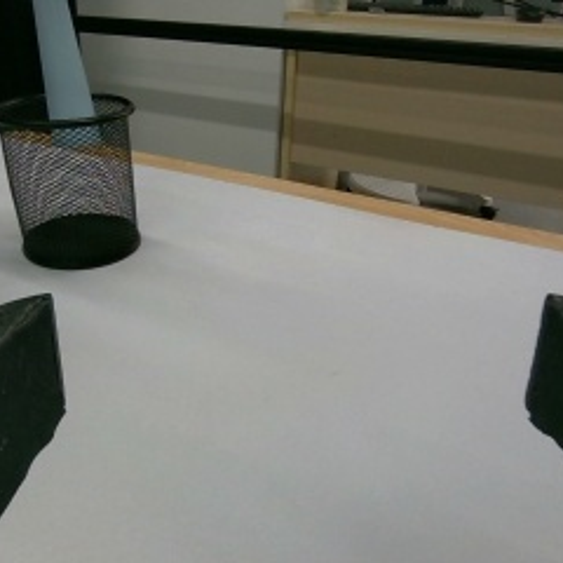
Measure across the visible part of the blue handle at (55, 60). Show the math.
Physical size ≈ 2.6 cm
Edges: (40, 62), (79, 57)
Size in pixels = √((79 - 40)² + (62 - 57)²) = 39 px
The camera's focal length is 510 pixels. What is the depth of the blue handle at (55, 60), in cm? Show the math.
Depth = focal length × physical size / size in pixels = 510 × 2.6 / 39 = 34.0 cm
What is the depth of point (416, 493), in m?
0.195
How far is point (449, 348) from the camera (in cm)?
27.7
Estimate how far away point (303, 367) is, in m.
0.259
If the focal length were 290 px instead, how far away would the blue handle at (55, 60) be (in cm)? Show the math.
Depth = focal length × physical size / size in pixels = 290 × 2.6 / 39 = 19.3 cm
